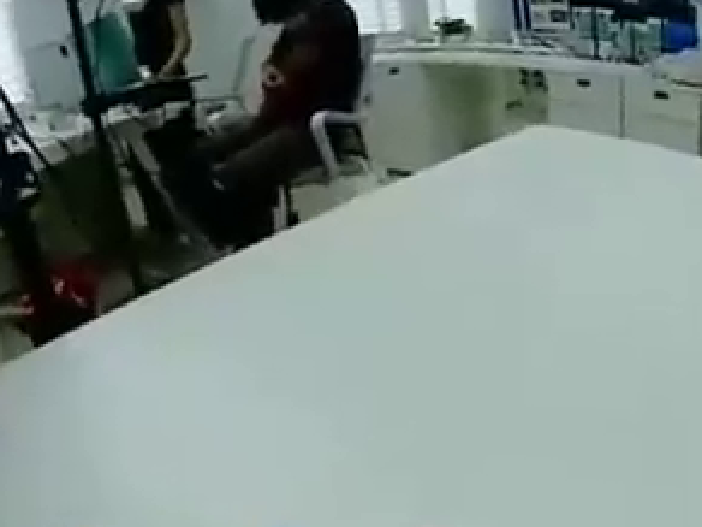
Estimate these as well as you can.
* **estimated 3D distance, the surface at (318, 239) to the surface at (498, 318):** 0.196 meters
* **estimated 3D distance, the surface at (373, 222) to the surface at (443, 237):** 0.076 meters
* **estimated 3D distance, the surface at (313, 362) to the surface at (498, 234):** 0.232 meters
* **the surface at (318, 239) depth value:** 0.462 meters
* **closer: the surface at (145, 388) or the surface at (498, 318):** the surface at (145, 388)
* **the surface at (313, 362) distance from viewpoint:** 0.294 meters
